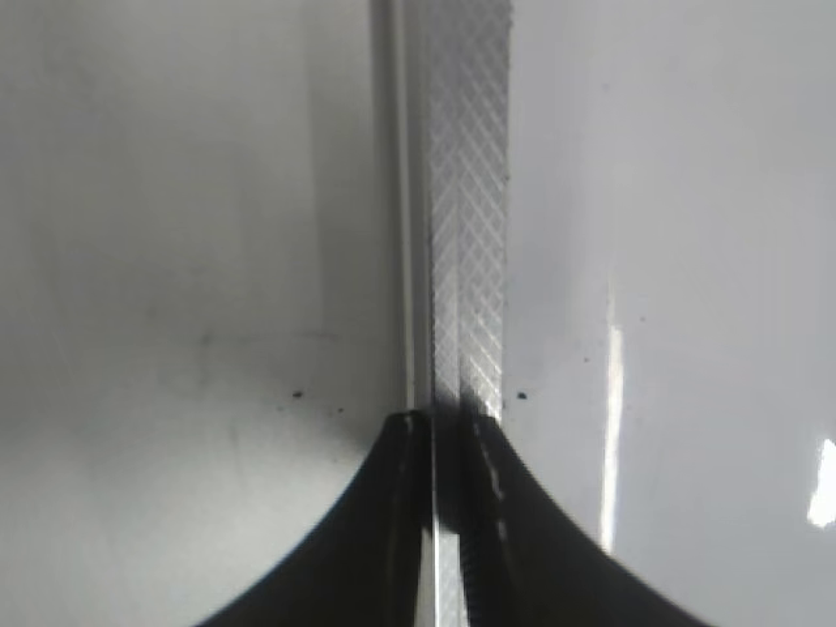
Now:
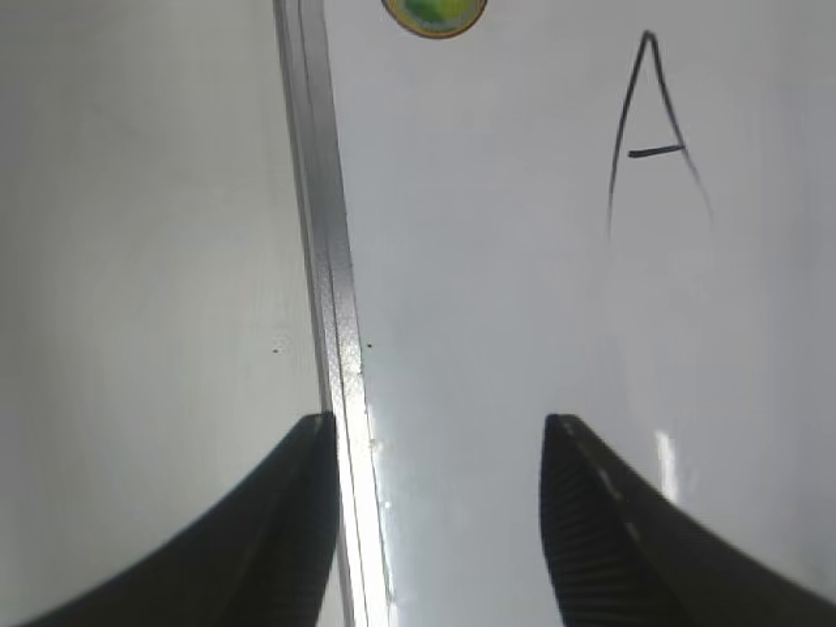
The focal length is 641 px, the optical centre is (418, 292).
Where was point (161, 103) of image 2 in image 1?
out of view
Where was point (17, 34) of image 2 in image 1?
out of view
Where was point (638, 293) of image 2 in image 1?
out of view
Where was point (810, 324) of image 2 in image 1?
out of view
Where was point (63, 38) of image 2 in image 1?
out of view
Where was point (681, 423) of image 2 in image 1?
out of view
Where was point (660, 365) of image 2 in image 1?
out of view
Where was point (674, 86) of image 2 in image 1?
out of view
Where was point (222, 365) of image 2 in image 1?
[174, 420]
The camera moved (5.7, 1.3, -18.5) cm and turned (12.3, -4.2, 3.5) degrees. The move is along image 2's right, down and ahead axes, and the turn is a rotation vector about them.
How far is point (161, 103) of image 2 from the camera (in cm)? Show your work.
In image 1: out of view, so can't triangulate
Estimated depth ≈ 27.4 cm
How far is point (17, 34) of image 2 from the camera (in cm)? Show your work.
In image 1: out of view, so can't triangulate
Estimated depth ≈ 25.7 cm
